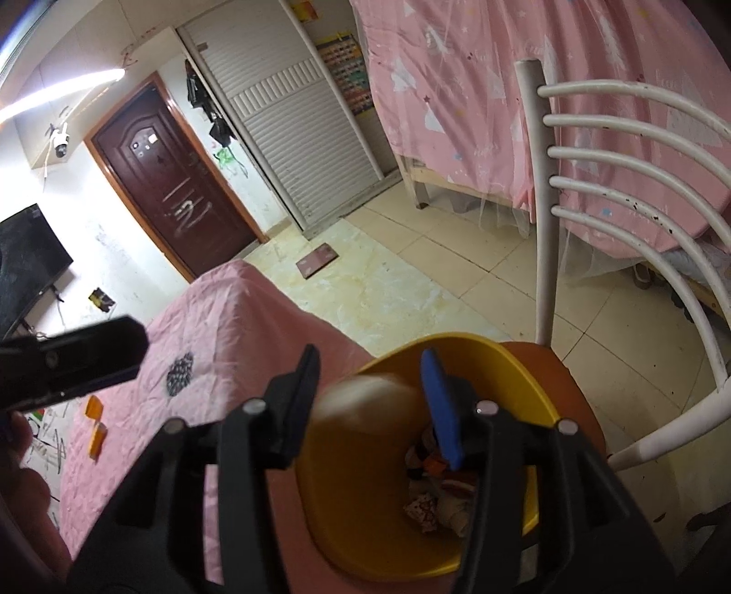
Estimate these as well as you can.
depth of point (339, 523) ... 0.19 metres.
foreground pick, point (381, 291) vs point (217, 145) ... Point (381, 291).
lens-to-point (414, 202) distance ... 1.73 metres.
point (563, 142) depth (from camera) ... 0.63 metres.
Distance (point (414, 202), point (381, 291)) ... 0.72 metres.
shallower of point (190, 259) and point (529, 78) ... Point (529, 78).
